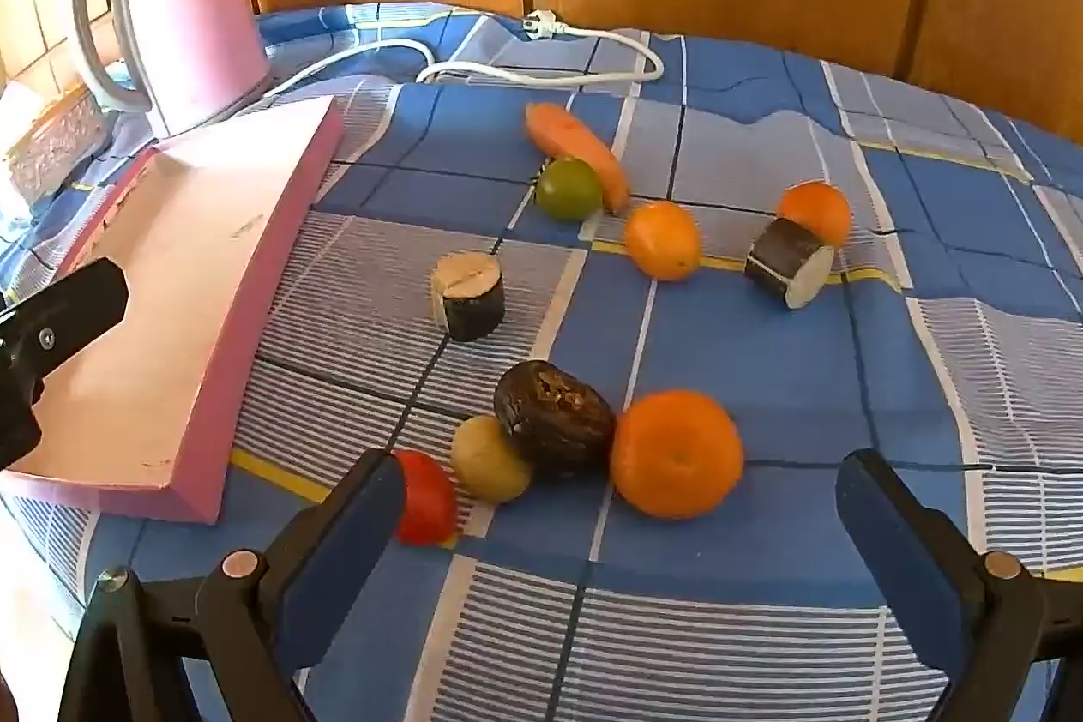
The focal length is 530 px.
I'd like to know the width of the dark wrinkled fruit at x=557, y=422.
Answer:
Around 0.042 meters, I'd say.
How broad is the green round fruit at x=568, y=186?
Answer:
Looks like 0.034 meters.
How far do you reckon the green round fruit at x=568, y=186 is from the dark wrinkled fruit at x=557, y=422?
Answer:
Approximately 0.143 meters.
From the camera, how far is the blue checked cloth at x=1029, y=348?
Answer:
Close to 0.212 meters.
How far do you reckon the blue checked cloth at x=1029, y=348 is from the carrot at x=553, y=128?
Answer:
roughly 0.296 meters
